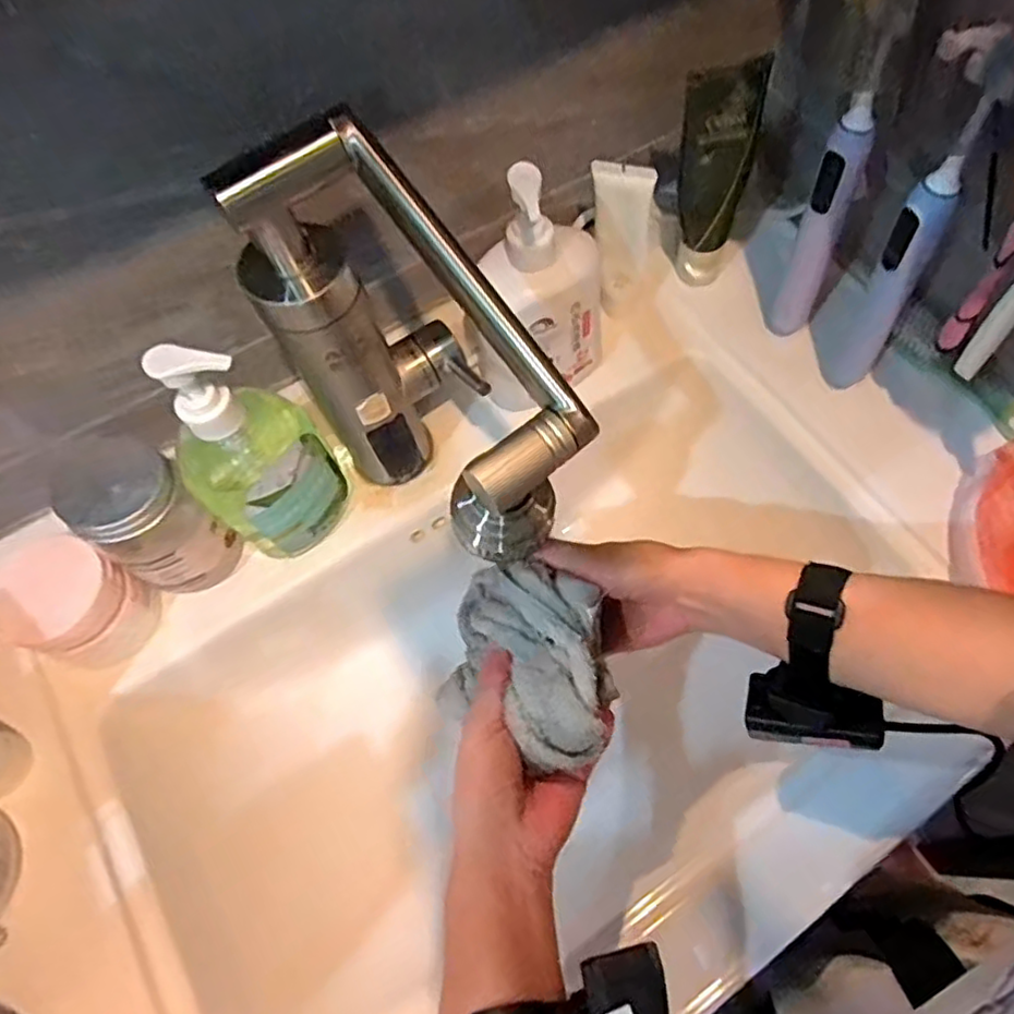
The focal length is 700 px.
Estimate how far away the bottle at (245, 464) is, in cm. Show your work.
Opposite edges: (142, 355), (332, 531)
Actual span ≈ 15.9 cm
Apparent span = sqrt((332 - 142)^2 + (531 - 355)^2) = 259 px
Depth = focal length * actual span / apparent span = 700 * 15.9 / 259 = 43.0 cm
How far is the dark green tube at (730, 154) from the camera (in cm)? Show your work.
Opposite edges: (731, 64), (691, 285)
Actual span ≈ 16.7 cm
Apparent span = sqrt((731 - 691)^2 + (285 - 64)^2) = 225 px
Depth = focal length * actual span / apparent span = 700 * 16.7 / 225 = 52.0 cm
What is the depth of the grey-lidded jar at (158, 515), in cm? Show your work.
Opposite edges: (64, 455), (234, 572)
Actual span ≈ 13.1 cm
Apparent span = sqrt((234 - 64)^2 + (572 - 455)^2) = 206 px
Depth = focal length * actual span / apparent span = 700 * 13.1 / 206 = 44.5 cm
